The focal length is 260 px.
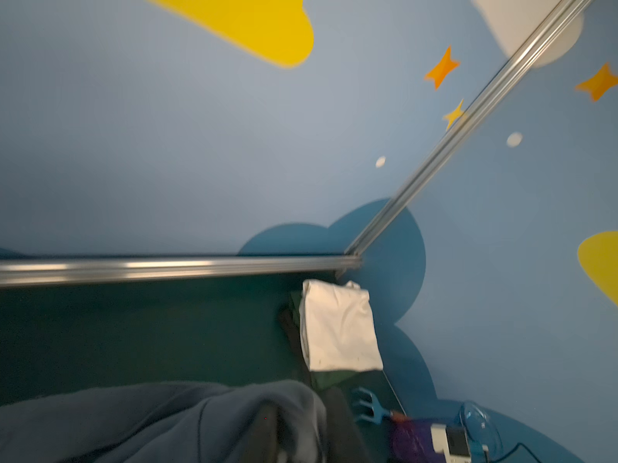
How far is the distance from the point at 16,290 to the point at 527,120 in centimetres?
101.2

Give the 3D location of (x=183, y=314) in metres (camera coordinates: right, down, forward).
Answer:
(-0.278, 0.173, 0.557)

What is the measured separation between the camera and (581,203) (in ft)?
1.59

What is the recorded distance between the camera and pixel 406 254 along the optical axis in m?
0.76

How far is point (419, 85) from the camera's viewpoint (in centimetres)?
49.6

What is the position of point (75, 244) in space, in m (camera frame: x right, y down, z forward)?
(-0.438, 0.024, 0.470)

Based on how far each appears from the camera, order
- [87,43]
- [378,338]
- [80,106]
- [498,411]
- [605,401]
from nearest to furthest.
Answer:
[87,43] → [80,106] → [605,401] → [498,411] → [378,338]

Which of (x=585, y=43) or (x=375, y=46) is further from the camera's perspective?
(x=585, y=43)

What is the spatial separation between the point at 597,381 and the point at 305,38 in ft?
2.34

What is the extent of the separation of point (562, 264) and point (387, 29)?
504 millimetres

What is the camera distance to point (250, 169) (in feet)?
1.63

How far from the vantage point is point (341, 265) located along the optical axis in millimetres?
838

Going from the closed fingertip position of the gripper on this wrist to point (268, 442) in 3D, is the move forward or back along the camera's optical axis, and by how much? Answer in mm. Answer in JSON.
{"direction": "back", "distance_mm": 29}

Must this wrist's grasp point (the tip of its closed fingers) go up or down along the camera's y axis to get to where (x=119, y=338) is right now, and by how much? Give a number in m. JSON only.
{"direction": "down", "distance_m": 0.135}

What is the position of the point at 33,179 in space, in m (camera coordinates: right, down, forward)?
(-0.397, -0.070, 0.362)

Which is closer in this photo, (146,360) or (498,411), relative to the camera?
(146,360)

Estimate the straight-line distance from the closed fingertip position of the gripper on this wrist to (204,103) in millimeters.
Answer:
392

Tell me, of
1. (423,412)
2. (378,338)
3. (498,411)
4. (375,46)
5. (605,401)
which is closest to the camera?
(375,46)

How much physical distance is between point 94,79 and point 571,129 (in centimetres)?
75.9

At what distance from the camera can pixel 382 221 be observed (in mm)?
796

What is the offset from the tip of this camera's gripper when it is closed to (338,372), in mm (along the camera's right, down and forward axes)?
(75, 272, 540)

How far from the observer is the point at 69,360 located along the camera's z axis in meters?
0.42

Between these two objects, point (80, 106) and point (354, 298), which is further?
point (354, 298)

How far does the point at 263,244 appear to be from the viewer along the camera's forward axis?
69.3 centimetres

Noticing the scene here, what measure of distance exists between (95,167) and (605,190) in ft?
2.73

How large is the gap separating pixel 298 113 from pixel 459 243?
48.4 centimetres

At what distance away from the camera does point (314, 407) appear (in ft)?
0.26
